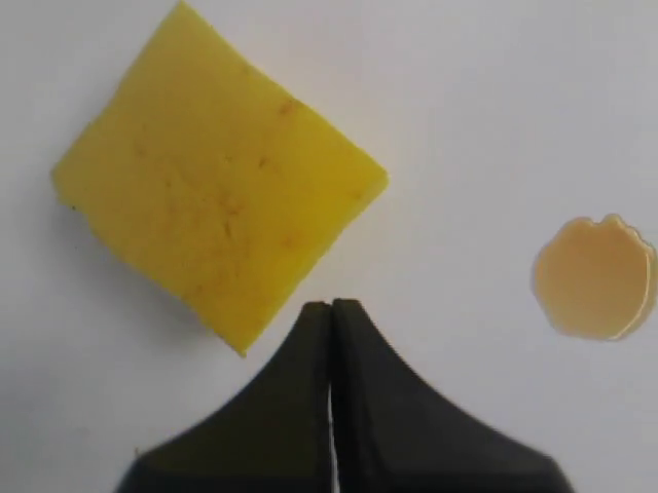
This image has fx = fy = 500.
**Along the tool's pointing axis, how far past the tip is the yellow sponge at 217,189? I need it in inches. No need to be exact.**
roughly 4in

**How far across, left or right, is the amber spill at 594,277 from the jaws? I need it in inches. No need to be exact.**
5in to the right

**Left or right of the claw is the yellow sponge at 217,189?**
left

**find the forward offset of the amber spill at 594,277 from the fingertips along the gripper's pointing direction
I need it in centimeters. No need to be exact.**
roughly 11cm

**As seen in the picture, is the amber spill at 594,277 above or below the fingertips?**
above

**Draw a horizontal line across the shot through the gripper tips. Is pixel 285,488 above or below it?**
below

